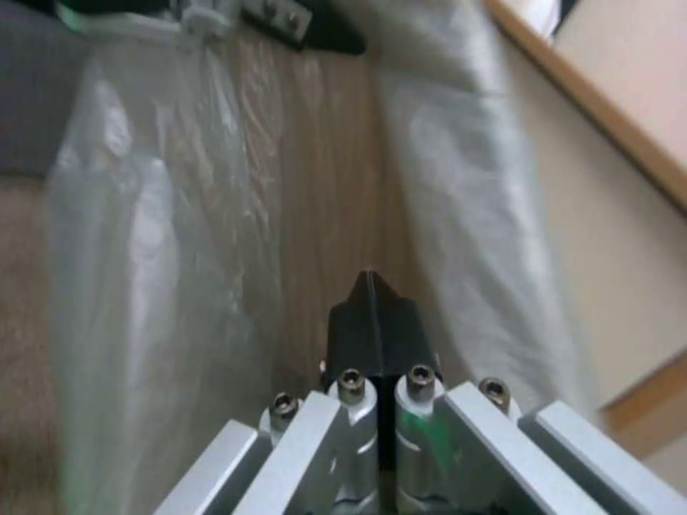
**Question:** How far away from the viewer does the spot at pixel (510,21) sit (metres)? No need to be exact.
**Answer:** Approx. 0.35 m.

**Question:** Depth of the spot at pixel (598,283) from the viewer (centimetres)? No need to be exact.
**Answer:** Approx. 28 cm.

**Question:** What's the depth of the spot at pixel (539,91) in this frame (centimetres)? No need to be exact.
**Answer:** Approx. 33 cm.

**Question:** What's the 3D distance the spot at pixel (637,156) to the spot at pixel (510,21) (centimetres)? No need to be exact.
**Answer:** Approx. 16 cm.

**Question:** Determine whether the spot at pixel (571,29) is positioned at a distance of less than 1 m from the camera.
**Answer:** Yes.

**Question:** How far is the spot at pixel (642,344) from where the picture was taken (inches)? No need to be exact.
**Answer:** Approx. 10 in.

